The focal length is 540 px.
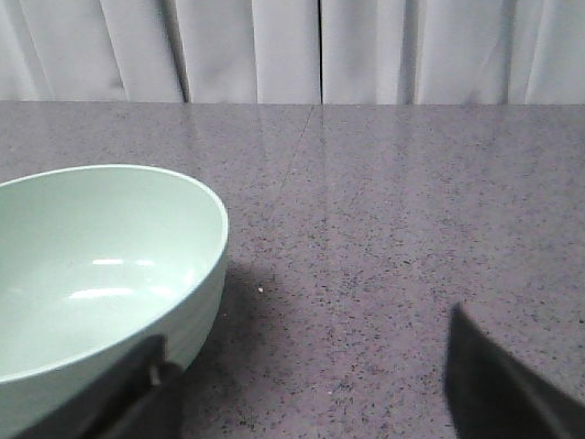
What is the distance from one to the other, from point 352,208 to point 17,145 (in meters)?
0.42

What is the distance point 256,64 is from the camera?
2.410 ft

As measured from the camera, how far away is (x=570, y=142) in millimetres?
587

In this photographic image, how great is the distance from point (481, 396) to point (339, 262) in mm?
334

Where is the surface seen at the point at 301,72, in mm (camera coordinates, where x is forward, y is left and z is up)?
(731, -13, 198)

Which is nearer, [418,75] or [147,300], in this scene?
[147,300]

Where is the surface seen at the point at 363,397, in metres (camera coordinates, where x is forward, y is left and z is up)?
(0.316, -0.041, -0.104)

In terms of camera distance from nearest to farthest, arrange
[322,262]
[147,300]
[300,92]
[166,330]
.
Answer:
1. [166,330]
2. [147,300]
3. [322,262]
4. [300,92]

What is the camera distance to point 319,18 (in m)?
0.69

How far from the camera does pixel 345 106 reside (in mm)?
714

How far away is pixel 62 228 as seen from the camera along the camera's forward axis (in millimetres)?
385

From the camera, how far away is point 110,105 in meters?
0.77

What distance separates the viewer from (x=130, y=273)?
393 millimetres

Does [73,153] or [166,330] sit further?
[73,153]

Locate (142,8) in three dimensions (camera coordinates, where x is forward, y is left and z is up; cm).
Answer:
(71.3, 19.5, 27.4)

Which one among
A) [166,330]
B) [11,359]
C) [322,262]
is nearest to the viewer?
[166,330]

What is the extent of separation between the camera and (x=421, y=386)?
32.0 cm

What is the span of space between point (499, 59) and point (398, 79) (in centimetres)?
12.2

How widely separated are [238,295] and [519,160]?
33.8cm

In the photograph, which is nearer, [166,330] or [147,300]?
[166,330]

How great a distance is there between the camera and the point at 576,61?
0.65m

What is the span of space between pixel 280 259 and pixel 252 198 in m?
0.10

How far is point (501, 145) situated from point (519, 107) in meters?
0.12
